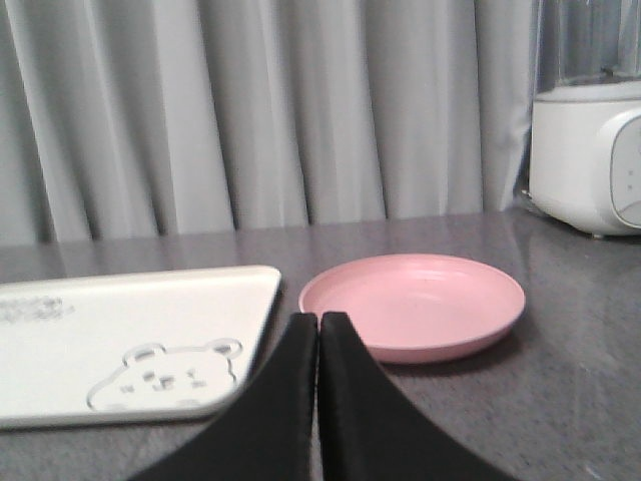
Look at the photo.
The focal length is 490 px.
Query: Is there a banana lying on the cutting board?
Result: No, there is no banana on the board.
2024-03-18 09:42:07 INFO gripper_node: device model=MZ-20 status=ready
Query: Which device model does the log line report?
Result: Model MZ-20
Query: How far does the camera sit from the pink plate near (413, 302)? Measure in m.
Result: about 0.487 meters
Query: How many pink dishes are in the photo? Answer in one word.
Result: One
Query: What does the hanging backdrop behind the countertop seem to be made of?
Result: It seems to be made of fabric.
